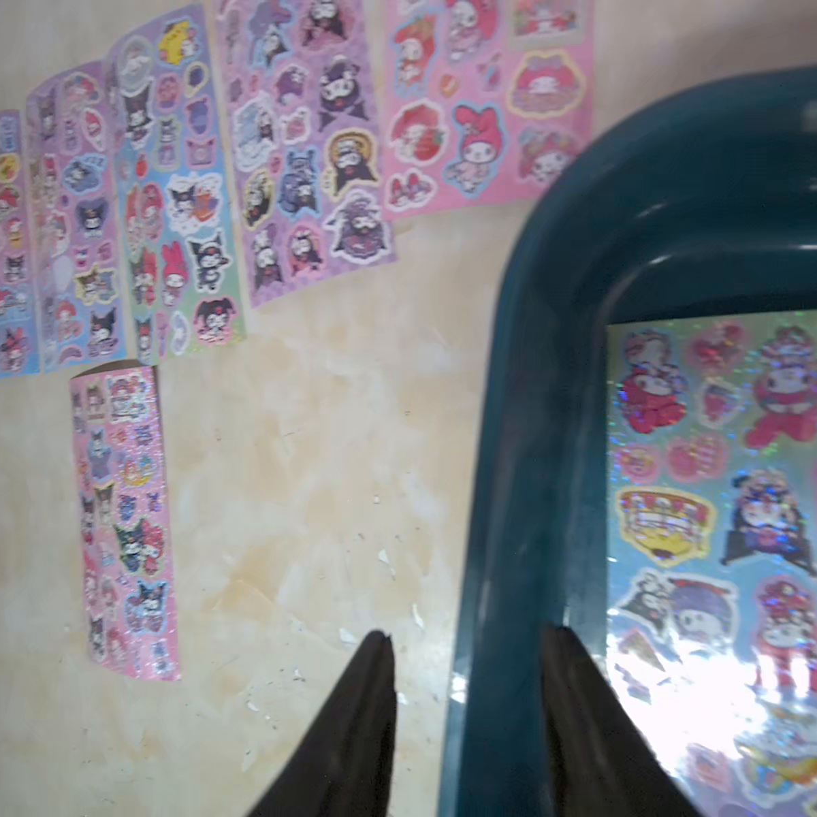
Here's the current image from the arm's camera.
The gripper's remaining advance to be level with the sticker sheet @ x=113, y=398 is 18 cm.
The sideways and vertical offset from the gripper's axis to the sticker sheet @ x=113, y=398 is 22 cm to the left and 4 cm down.
